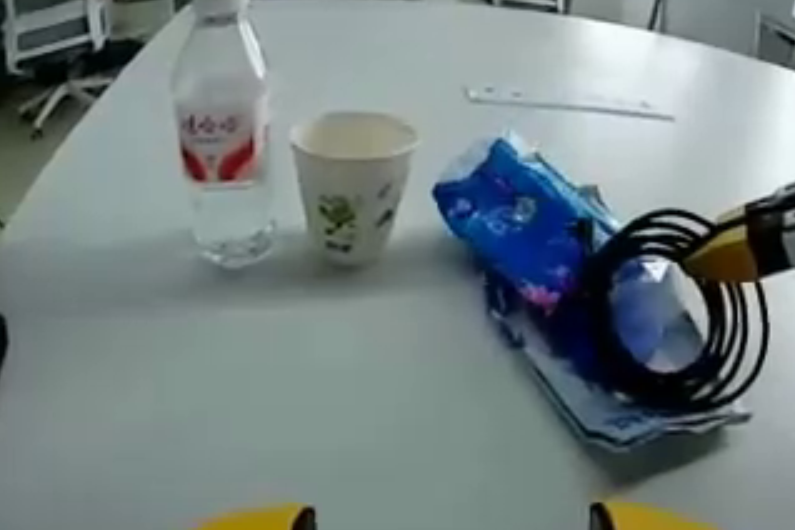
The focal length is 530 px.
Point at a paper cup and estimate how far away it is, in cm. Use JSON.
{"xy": [368, 176], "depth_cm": 28.4}
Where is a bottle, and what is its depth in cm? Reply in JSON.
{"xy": [218, 76], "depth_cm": 23.7}
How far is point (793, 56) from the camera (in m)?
1.955
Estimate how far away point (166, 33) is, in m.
0.719
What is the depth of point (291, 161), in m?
0.422
